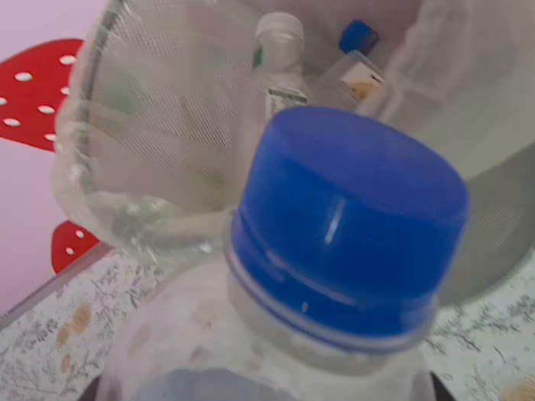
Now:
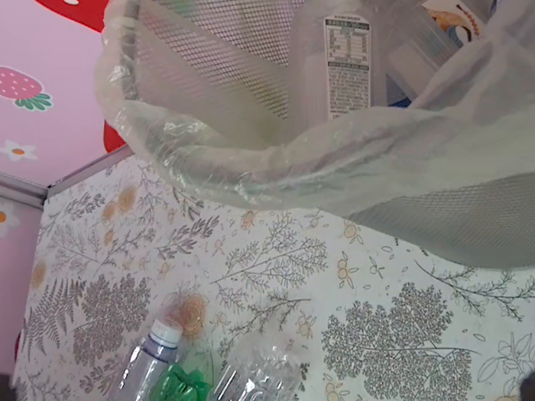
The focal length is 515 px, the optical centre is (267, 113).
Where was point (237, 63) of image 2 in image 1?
[184, 152]
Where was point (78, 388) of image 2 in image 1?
out of view
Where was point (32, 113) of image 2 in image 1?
out of view
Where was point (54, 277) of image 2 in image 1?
out of view
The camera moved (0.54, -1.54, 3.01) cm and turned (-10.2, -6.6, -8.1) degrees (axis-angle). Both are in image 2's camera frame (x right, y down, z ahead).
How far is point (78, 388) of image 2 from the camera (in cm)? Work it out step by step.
Same point in image 1: out of view, so can't triangulate
Estimated depth ≈ 65.5 cm
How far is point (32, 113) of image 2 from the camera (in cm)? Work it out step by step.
Same point in image 1: out of view, so can't triangulate
Estimated depth ≈ 74.4 cm
